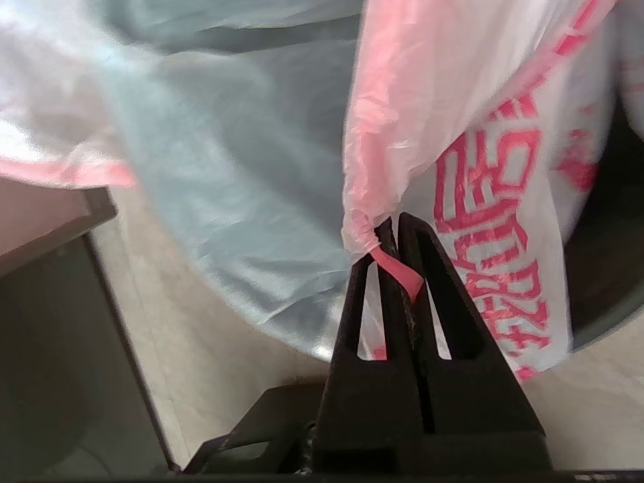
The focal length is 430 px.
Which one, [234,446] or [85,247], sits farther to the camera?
[85,247]

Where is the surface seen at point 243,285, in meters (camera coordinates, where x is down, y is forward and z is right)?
(0.023, 0.228, -0.040)

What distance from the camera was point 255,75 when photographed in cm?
19.5

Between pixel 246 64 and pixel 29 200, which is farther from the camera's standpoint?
pixel 29 200

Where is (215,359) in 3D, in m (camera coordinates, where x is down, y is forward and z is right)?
(0.207, 0.776, -0.186)

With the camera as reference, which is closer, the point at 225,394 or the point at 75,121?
the point at 75,121

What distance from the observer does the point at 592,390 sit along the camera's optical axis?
0.47 metres

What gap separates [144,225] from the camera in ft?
2.20

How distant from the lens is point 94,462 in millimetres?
1006

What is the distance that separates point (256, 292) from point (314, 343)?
42mm

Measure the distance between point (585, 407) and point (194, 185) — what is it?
0.52 metres

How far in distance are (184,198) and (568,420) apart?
20.83 inches

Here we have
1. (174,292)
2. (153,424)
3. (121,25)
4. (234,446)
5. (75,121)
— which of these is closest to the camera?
(121,25)

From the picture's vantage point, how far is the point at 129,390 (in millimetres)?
940

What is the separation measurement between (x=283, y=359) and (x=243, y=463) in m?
0.26

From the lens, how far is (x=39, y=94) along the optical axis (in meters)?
0.28

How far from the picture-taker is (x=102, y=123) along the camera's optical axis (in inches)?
11.83

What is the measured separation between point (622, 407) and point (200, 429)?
0.79 meters

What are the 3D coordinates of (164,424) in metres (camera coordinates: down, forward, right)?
(0.406, 0.986, -0.346)

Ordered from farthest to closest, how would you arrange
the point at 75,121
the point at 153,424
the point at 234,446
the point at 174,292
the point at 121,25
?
the point at 153,424, the point at 174,292, the point at 234,446, the point at 75,121, the point at 121,25

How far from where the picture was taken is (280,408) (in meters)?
0.55

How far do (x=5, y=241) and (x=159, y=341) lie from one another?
0.33m

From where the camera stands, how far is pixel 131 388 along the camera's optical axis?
936mm
